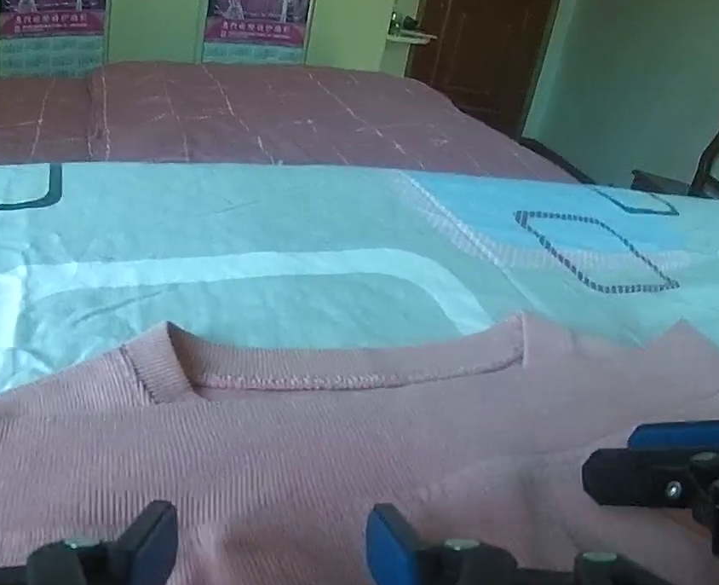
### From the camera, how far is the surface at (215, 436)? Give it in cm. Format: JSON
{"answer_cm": 21.1}

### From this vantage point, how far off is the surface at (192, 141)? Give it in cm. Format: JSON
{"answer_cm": 107.0}

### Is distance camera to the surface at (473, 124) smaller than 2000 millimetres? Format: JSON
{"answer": true}

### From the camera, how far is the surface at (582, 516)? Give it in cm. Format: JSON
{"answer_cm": 20.8}

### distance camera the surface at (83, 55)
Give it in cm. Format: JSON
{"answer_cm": 202.8}

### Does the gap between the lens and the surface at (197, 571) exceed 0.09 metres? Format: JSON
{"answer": true}

